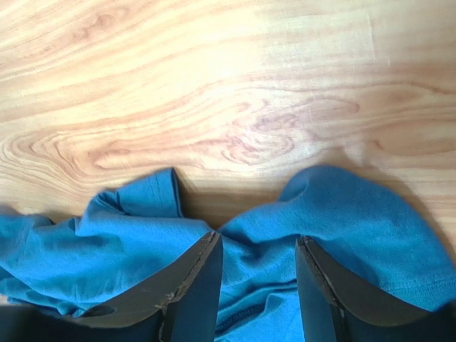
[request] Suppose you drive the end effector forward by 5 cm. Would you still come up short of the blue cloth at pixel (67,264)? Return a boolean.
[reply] True
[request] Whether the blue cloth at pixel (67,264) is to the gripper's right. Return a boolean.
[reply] False
